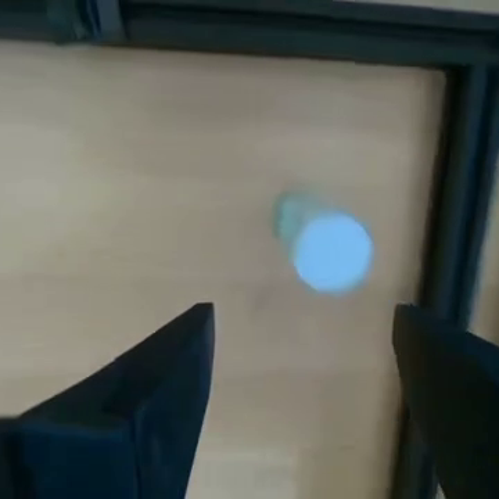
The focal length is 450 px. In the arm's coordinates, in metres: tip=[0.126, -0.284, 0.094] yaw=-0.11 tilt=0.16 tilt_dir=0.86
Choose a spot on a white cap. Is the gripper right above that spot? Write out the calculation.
White cap: at (331, 243)
Where the gripper would land: (267, 238)
Offset right in the image ≈ 0.015 m
Offset up in the image ≈ 0.011 m
Image right, in the arm's axes = (cos(yaw), sin(yaw)) = (cos(-0.11), sin(-0.11)) = (0.994, -0.110)
Image up, in the arm's axes = (-sin(yaw), cos(yaw)) = (0.110, 0.994)
Move = offset right × image right + offset up × image up = 0.015 × (0.994, -0.110) + 0.011 × (0.110, 0.994) = (0.016, 0.009) m
Target = tip + move = (0.126, -0.284) + (0.016, 0.009) = (0.142, -0.275) m
Distance to move = √(0.016² + 0.009²) = 0.018 m
Lined up (within 0.02 m)? 0.018 < 0.02, so yes
